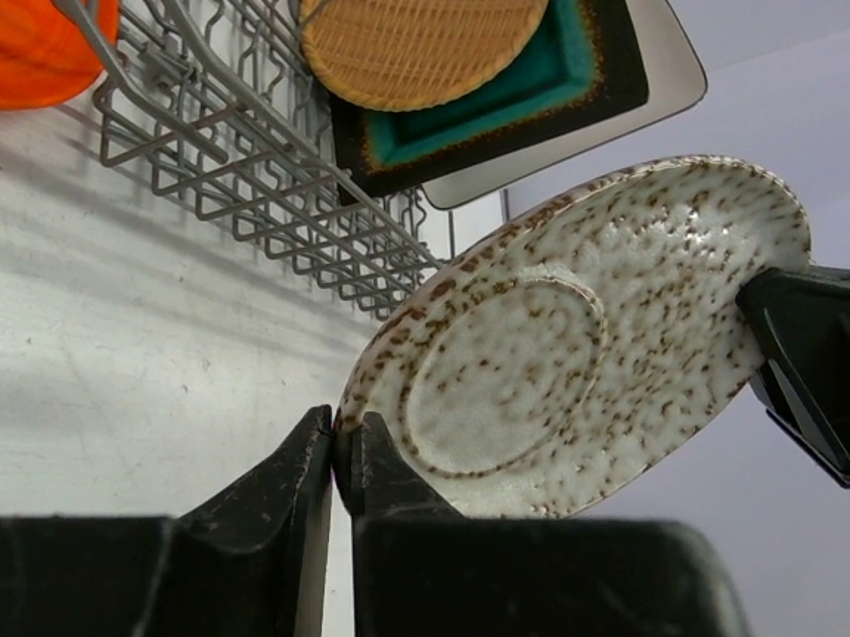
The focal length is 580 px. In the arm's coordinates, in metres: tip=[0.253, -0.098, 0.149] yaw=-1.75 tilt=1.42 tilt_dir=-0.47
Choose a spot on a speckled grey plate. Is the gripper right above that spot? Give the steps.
Speckled grey plate: pixel (570, 339)
Going straight down, the gripper lands at: (22, 465)
Error right in the picture ≈ 0.038 m
Error up in the picture ≈ 0.027 m
Picture right, in the arm's axes = (cos(yaw), sin(yaw)) = (cos(-1.75), sin(-1.75)) = (-0.178, -0.984)
Picture up, in the arm's axes = (-sin(yaw), cos(yaw)) = (0.984, -0.178)
Move = error right × picture right + error up × picture up = 0.038 × (-0.178, -0.984) + 0.027 × (0.984, -0.178) = (0.020, -0.042) m
New position = tip + move = (0.253, -0.098) + (0.020, -0.042) = (0.273, -0.140) m
Distance to move = √(0.020² + (-0.042)²) = 0.047 m
Lined up (within 0.02 m)? 0.047 ≥ 0.02, so no
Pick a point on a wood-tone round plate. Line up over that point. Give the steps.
Wood-tone round plate: pixel (422, 44)
Going straight down, the gripper lands at: (22, 465)
Error right in the picture ≈ 0.155 m
Error up in the picture ≈ 0.307 m
Picture right, in the arm's axes = (cos(yaw), sin(yaw)) = (cos(-1.75), sin(-1.75)) = (-0.178, -0.984)
Picture up, in the arm's axes = (-sin(yaw), cos(yaw)) = (0.984, -0.178)
Move = error right × picture right + error up × picture up = 0.155 × (-0.178, -0.984) + 0.307 × (0.984, -0.178) = (0.274, -0.207) m
New position = tip + move = (0.253, -0.098) + (0.274, -0.207) = (0.527, -0.305) m
Distance to move = √(0.274² + (-0.207)²) = 0.343 m
Already lined up (within 0.02 m)? 0.343 ≥ 0.02, so no
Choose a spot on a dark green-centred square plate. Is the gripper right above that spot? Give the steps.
Dark green-centred square plate: pixel (562, 89)
Going straight down, the gripper lands at: (22, 465)
Error right in the picture ≈ 0.178 m
Error up in the picture ≈ 0.248 m
Picture right, in the arm's axes = (cos(yaw), sin(yaw)) = (cos(-1.75), sin(-1.75)) = (-0.178, -0.984)
Picture up, in the arm's axes = (-sin(yaw), cos(yaw)) = (0.984, -0.178)
Move = error right × picture right + error up × picture up = 0.178 × (-0.178, -0.984) + 0.248 × (0.984, -0.178) = (0.212, -0.219) m
New position = tip + move = (0.253, -0.098) + (0.212, -0.219) = (0.465, -0.317) m
Distance to move = √(0.212² + (-0.219)²) = 0.305 m
Lined up (within 0.02 m)? 0.305 ≥ 0.02, so no
